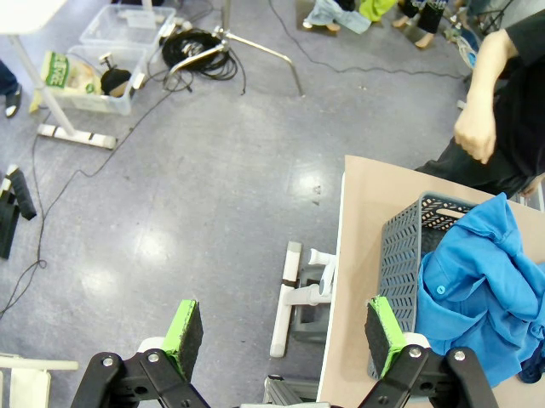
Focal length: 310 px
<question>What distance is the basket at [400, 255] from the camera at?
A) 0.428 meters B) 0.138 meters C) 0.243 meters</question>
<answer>A)</answer>
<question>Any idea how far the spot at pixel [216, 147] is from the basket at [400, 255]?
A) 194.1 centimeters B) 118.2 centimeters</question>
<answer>B)</answer>
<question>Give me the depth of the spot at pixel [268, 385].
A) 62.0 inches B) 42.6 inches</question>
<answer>B)</answer>
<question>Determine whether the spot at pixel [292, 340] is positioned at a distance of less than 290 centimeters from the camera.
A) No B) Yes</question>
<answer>B)</answer>
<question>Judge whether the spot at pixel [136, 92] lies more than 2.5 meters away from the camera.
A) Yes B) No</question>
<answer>B)</answer>
